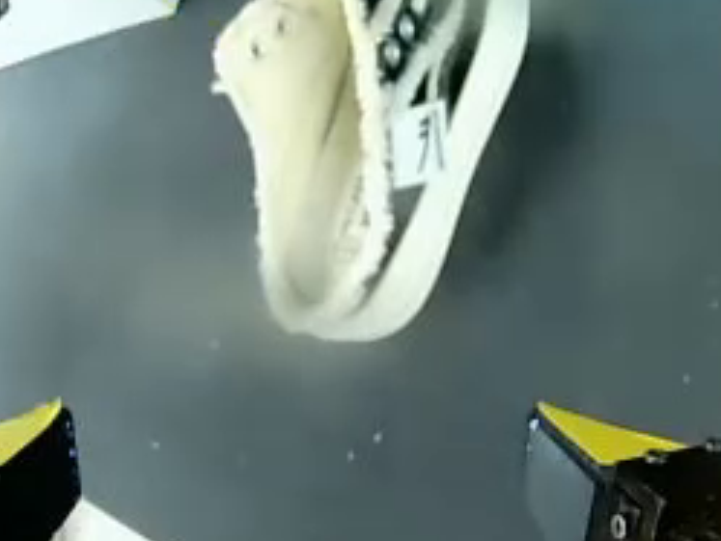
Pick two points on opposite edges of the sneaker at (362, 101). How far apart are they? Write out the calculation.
True span ≈ 13.5 cm
Endpoints: (215, 64), (487, 134)
Span in pixels = √((487 - 215)² + (134 - 64)²) = 281 px
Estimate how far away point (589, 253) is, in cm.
25.6
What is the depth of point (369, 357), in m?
0.298
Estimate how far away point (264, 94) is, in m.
0.291
